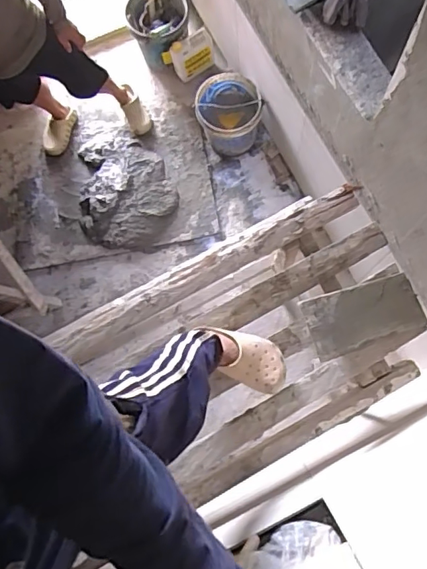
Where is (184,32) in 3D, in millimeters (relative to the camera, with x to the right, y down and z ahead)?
(-144, -1226, 2323)

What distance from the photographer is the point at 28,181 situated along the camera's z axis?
7.766 feet

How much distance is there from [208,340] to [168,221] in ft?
4.405

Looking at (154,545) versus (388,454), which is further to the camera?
(388,454)

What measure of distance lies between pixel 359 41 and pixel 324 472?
1.291m

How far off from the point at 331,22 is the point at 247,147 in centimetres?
95.2

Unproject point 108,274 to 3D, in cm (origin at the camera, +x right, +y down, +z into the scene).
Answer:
(-47.2, -5.3, 229.4)

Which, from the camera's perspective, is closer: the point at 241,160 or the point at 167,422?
the point at 167,422

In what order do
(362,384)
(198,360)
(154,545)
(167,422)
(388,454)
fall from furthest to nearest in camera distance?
(362,384)
(388,454)
(198,360)
(167,422)
(154,545)

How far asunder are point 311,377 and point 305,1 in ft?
3.924

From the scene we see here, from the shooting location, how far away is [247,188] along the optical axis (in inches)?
94.83

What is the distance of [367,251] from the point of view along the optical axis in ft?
4.315

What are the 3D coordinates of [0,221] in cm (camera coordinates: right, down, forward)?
(-98.5, -29.7, 235.9)

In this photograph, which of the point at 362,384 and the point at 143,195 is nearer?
the point at 362,384

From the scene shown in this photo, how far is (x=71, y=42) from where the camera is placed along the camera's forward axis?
1764mm

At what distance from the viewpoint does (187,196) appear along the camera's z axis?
2.371m

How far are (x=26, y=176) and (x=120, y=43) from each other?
81.6 centimetres

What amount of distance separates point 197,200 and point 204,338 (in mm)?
1379

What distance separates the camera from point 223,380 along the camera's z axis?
1241 millimetres

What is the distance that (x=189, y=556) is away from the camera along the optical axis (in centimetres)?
40.4

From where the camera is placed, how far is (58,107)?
2347 mm

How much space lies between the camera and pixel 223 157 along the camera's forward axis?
243.5cm

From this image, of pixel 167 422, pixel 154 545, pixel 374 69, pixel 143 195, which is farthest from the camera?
pixel 143 195
